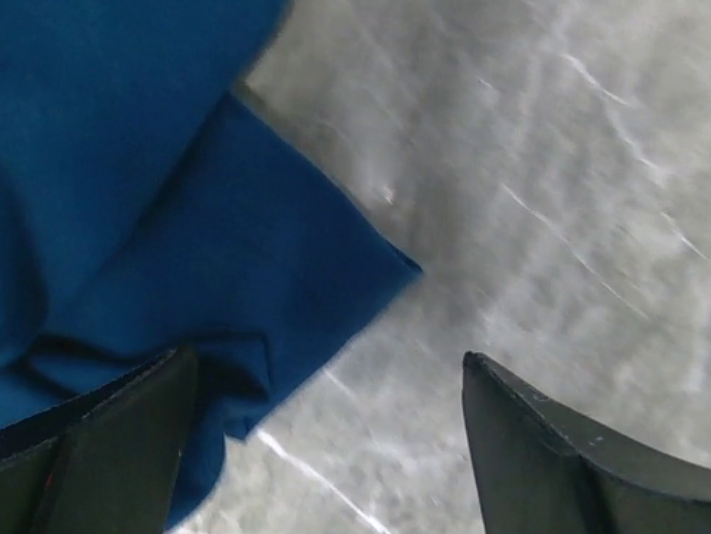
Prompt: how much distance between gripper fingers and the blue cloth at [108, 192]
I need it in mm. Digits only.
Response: 68

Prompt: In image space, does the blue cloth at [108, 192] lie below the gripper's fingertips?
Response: no

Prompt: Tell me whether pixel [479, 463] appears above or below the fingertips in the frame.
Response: below

